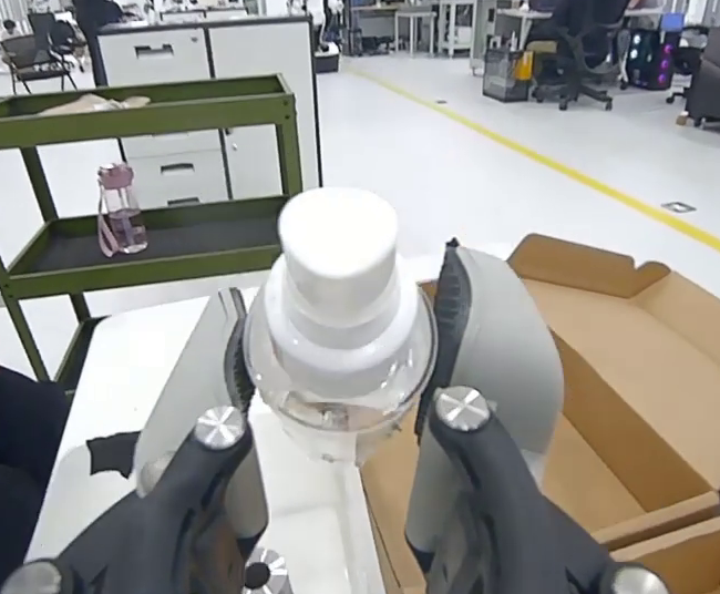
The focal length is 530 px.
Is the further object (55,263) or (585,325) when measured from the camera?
(55,263)

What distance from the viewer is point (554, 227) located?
224.1cm

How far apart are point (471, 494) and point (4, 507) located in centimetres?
72.3

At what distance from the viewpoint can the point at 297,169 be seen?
109.6 centimetres

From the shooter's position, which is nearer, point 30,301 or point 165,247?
point 165,247

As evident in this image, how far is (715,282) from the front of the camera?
5.897 ft

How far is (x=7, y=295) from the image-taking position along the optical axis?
110.6 cm

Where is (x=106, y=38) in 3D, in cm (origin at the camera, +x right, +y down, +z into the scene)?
(-81.1, -82.6, 165.3)

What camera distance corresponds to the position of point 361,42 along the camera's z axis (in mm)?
5982

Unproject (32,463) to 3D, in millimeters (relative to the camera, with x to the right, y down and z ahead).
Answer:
(-450, 228, 718)

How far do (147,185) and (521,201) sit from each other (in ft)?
5.368

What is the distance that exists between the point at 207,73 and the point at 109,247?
0.773 m

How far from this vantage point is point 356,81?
520.6cm

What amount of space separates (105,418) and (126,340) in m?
0.135

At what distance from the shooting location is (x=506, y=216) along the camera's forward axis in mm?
2346

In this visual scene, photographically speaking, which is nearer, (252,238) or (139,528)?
(139,528)

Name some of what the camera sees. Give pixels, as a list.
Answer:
- clear bulb [337,378]

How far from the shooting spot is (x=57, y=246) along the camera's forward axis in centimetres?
130.0
